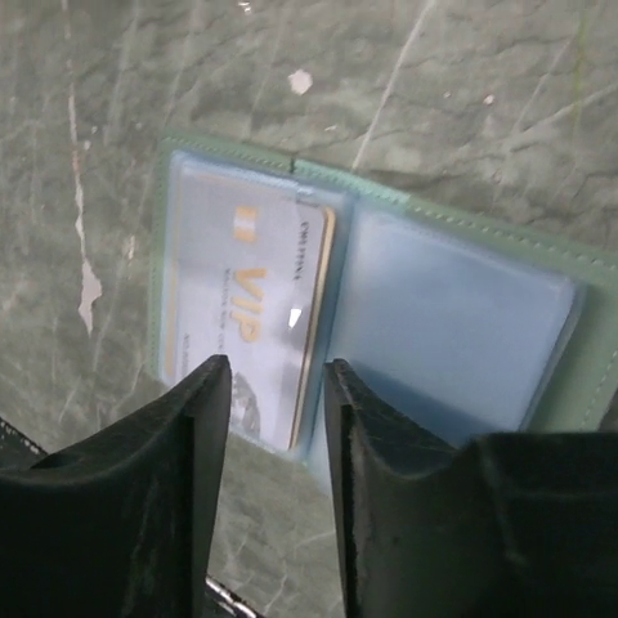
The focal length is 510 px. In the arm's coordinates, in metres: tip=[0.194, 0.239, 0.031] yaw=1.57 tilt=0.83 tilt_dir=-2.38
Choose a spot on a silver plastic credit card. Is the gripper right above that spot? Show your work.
Silver plastic credit card: pixel (249, 237)
Going straight down, the gripper lands at: (312, 348)
Error right in the picture ≈ -0.023 m
Error up in the picture ≈ 0.033 m
Picture right, in the arm's axes = (cos(yaw), sin(yaw)) = (cos(1.57), sin(1.57)) = (0.001, 1.000)
Picture up, in the arm's axes = (-sin(yaw), cos(yaw)) = (-1.000, 0.001)
Move = error right · picture right + error up · picture up = -0.023 · (0.001, 1.000) + 0.033 · (-1.000, 0.001) = (-0.033, -0.023) m
Goal = tip + move = (0.194, 0.239) + (-0.033, -0.023) = (0.161, 0.216) m
Distance to move = √((-0.033)² + (-0.023)²) = 0.040 m
Lined up (within 0.02 m)? 0.040 ≥ 0.02, so no
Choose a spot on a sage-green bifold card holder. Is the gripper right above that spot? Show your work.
Sage-green bifold card holder: pixel (486, 325)
Going straight down, the gripper lands at: (312, 348)
Error right in the picture ≈ 0.053 m
Error up in the picture ≈ 0.021 m
Picture right, in the arm's axes = (cos(yaw), sin(yaw)) = (cos(1.57), sin(1.57)) = (0.001, 1.000)
Picture up, in the arm's axes = (-sin(yaw), cos(yaw)) = (-1.000, 0.001)
Move = error right · picture right + error up · picture up = 0.053 · (0.001, 1.000) + 0.021 · (-1.000, 0.001) = (-0.021, 0.053) m
Goal = tip + move = (0.194, 0.239) + (-0.021, 0.053) = (0.173, 0.292) m
Distance to move = √((-0.021)² + 0.053²) = 0.057 m
Lined up (within 0.02 m)? 0.057 ≥ 0.02, so no
